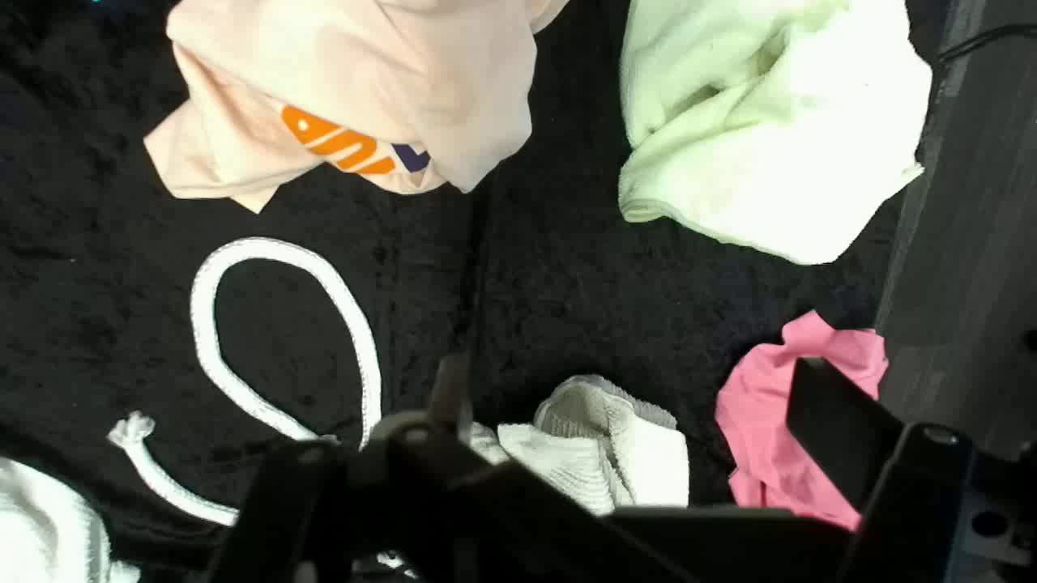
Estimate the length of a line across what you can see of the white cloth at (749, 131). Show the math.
Physical size ≈ 21.5 cm
Opposite edges: (627, 131), (920, 131)
Size in pixels = 920 - 627 = 293 px
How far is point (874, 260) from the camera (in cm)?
48.5
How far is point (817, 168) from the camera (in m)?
0.407
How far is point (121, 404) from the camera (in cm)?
42.2
